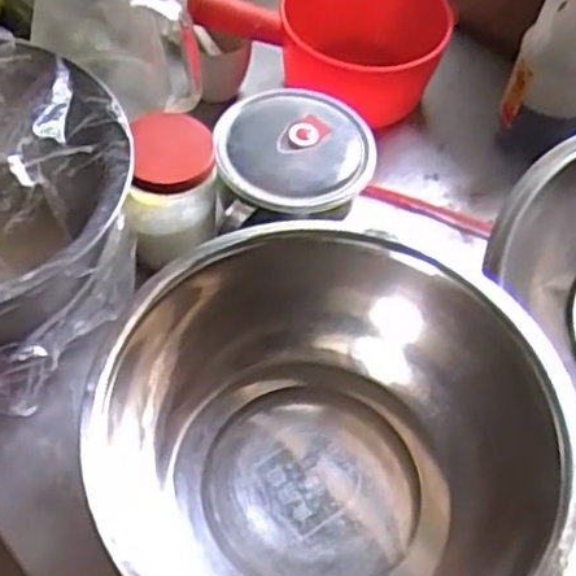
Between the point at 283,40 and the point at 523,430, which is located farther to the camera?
the point at 283,40

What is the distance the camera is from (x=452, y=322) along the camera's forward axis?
647mm

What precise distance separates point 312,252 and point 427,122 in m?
0.367

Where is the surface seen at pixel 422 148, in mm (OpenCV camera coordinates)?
(145, -151, 871)

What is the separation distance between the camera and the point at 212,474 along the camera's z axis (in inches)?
25.68

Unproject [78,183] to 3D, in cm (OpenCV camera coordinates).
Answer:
(-17.2, -8.6, 65.1)

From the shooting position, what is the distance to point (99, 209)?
0.619 metres

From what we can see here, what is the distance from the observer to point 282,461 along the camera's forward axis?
65.8 cm

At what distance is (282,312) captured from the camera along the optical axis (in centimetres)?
63.7

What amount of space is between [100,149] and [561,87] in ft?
1.459

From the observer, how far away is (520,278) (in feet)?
2.295

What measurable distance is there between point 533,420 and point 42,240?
442 millimetres

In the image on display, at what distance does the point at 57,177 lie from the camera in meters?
0.649

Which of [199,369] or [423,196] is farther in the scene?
[423,196]

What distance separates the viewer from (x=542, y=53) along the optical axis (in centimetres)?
76.5

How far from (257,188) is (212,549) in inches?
11.76

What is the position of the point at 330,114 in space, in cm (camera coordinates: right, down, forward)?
(3.9, -16.2, 75.1)

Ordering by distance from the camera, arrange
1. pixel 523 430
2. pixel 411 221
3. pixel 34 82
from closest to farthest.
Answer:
pixel 523 430
pixel 34 82
pixel 411 221

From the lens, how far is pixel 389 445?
26.19 inches

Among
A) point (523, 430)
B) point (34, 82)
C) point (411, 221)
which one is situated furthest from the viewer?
point (411, 221)

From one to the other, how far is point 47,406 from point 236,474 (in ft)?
0.563

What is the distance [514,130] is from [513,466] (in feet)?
1.279

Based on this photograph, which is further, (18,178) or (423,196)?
(423,196)
